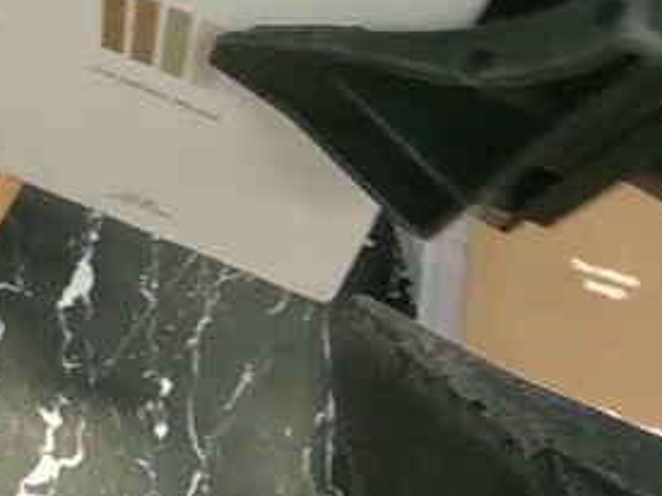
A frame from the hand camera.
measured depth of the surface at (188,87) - 0.325 m
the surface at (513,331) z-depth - 0.537 m
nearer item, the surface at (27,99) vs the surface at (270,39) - The surface at (270,39)
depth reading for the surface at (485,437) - 0.107 m
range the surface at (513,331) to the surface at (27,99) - 0.276 m
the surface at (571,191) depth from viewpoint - 0.282 m
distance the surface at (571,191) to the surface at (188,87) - 0.115 m
